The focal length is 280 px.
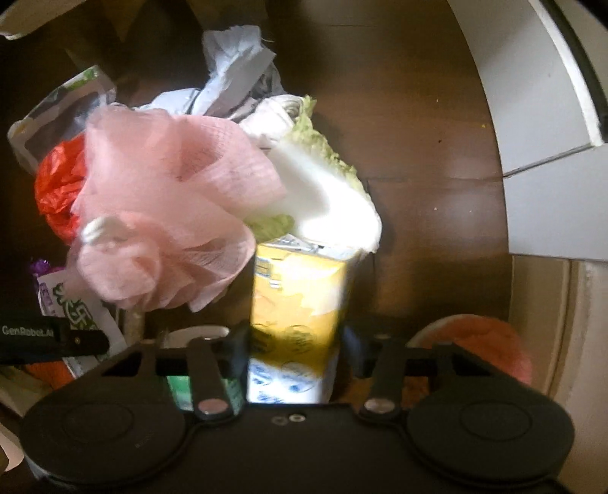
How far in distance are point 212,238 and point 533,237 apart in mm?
197

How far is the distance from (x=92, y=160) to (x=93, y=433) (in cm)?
14.2

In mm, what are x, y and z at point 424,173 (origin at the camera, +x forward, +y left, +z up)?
(181, -87, 62)

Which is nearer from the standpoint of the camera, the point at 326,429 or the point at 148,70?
the point at 326,429

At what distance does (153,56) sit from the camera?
0.187m

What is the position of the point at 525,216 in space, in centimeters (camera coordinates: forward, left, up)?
(14.6, -15.2, 3.1)

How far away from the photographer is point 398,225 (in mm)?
185

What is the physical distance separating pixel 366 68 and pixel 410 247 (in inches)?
5.56

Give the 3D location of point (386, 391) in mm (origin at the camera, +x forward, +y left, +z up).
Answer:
(63, -21, -32)

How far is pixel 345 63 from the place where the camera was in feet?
0.582

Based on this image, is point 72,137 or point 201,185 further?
point 72,137

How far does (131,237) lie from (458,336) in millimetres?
193

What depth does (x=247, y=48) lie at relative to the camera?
0.131 metres

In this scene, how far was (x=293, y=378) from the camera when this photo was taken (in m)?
0.117

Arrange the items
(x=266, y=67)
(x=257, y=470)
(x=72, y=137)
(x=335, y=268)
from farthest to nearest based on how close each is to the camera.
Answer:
1. (x=72, y=137)
2. (x=266, y=67)
3. (x=335, y=268)
4. (x=257, y=470)

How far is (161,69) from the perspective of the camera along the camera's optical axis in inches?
7.41

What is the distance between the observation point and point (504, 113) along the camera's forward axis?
144mm

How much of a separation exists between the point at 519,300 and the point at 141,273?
241 millimetres

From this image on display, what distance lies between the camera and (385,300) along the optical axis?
0.621 feet

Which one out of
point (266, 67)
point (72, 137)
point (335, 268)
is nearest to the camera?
point (335, 268)

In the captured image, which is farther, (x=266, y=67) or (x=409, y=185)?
(x=409, y=185)

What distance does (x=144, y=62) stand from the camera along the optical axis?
0.617 feet

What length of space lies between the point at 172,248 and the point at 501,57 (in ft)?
0.815
